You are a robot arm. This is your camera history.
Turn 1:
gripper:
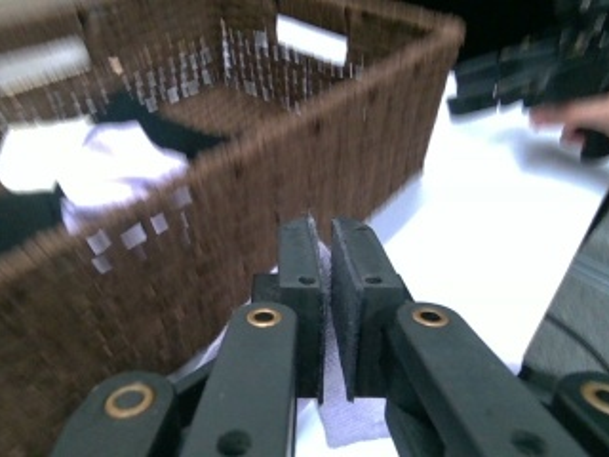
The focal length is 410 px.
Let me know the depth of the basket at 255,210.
19.8 cm.
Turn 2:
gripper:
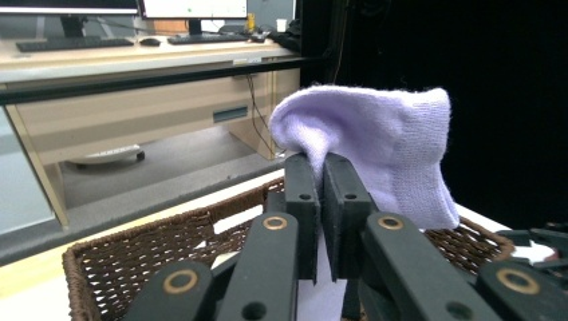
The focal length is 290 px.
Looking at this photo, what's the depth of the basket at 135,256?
32.9 cm.
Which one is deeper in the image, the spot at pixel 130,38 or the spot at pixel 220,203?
The spot at pixel 130,38.
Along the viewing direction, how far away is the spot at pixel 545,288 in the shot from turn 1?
29.3 cm.
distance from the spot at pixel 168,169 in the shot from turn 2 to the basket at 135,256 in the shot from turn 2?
158.2 cm.
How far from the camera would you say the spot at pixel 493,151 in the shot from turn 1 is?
41.6 cm.
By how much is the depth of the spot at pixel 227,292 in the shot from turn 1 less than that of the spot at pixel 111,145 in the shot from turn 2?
114.2 cm.
